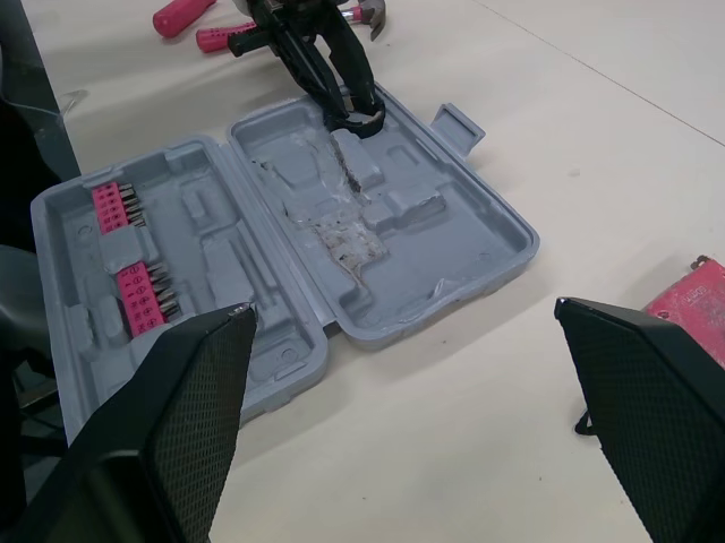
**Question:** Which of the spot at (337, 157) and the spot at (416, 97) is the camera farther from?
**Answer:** The spot at (416, 97).

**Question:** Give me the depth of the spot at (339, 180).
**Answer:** 295 mm.

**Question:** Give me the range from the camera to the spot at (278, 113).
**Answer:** 329 mm.

